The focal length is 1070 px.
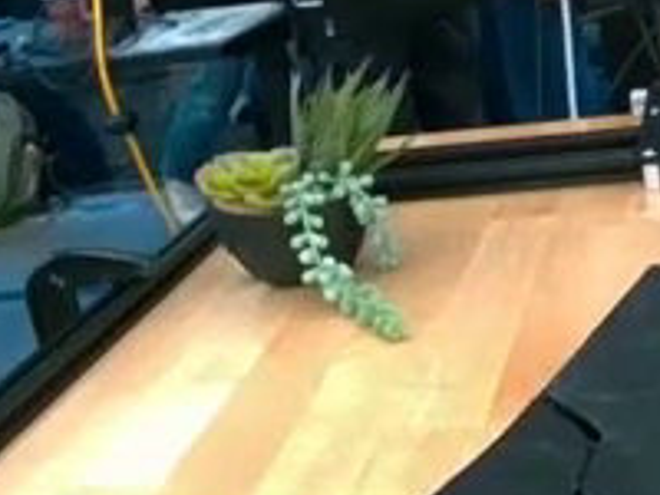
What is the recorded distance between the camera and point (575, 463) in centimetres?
6.7

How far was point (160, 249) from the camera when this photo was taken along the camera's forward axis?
76.5 cm

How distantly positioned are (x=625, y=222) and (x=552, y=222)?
0.051 meters

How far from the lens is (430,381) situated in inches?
21.37

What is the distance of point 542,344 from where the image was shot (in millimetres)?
552

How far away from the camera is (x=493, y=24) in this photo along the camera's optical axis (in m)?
1.210

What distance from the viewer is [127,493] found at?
516mm

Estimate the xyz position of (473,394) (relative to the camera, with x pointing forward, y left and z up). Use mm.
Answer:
(522, -71, -70)

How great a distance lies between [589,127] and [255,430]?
16.21 inches

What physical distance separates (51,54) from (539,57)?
55.06 inches

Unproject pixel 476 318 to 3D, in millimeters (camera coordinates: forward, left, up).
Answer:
(599, -83, -39)

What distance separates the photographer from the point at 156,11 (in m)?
2.464

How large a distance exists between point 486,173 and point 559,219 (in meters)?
0.095

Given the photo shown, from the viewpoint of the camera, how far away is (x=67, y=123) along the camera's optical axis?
3.721 metres

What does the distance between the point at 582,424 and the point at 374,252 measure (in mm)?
623

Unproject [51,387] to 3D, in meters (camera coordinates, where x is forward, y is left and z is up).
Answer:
(0.623, 0.142, -0.072)

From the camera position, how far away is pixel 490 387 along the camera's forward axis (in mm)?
525
